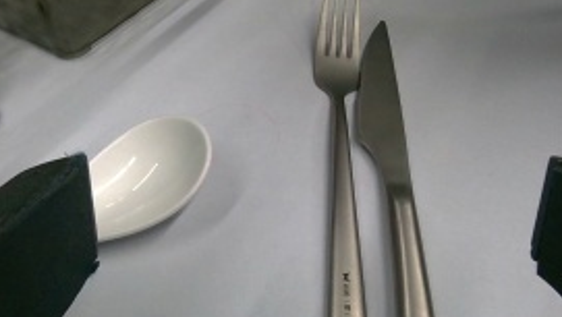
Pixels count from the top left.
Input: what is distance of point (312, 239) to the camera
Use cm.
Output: The camera is 16.9 centimetres from point (312, 239).
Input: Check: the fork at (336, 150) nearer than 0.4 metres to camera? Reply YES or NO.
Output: YES
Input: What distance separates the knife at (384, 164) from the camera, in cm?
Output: Roughly 18.8 centimetres from the viewpoint.
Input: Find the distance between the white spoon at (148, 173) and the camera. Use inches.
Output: The camera is 7.2 inches from the white spoon at (148, 173).
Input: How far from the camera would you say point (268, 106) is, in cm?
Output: Close to 21.2 centimetres.
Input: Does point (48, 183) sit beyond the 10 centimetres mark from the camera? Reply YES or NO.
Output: NO
